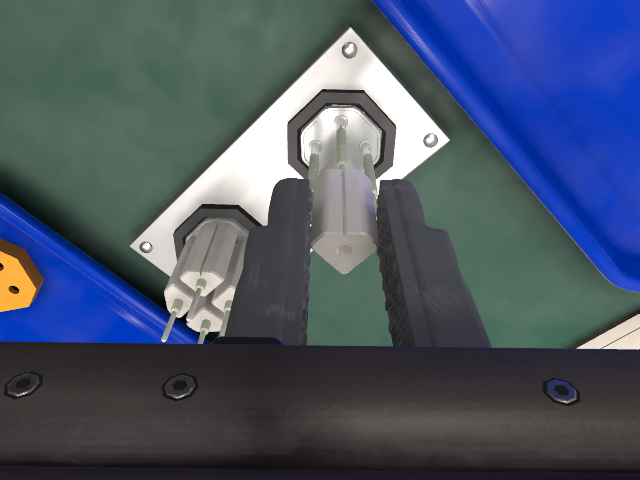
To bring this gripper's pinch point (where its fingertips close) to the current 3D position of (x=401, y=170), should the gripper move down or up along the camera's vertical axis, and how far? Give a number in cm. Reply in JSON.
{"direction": "up", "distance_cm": 2.4}

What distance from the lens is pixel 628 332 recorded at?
0.307m

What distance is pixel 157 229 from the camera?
0.278m

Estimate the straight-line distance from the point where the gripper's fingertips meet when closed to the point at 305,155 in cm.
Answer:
9.2

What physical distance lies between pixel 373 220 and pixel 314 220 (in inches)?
0.69

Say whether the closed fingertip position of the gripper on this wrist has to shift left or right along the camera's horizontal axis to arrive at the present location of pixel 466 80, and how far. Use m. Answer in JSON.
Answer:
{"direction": "right", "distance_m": 0.055}

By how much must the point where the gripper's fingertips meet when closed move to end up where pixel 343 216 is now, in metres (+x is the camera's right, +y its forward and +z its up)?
(0.000, -0.005, -0.003)

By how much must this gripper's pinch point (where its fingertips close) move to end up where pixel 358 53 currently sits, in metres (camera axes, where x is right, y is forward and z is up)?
(0.009, 0.066, 0.070)

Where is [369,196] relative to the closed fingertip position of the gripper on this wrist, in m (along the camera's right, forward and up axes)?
(0.009, 0.007, 0.004)

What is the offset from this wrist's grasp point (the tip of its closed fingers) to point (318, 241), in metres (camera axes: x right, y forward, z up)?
(-0.008, -0.016, -0.010)

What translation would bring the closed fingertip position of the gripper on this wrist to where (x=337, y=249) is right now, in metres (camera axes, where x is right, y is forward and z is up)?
(-0.002, -0.012, -0.012)

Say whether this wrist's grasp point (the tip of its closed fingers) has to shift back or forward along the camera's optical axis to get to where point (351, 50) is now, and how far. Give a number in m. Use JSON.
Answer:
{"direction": "forward", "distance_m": 0.063}

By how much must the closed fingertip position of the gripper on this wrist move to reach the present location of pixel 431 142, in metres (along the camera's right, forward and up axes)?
(0.044, 0.084, 0.035)

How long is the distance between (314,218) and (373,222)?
0.018 metres

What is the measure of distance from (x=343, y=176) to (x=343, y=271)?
1.70 inches

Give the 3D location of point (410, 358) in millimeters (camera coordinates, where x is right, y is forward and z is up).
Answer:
(13, 76, -17)

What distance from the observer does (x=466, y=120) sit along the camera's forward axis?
254 millimetres

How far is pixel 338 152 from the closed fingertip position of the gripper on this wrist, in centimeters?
4.9

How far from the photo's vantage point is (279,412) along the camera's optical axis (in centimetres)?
6.7

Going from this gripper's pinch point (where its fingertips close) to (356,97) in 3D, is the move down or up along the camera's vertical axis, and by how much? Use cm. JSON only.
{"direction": "up", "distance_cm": 5.3}
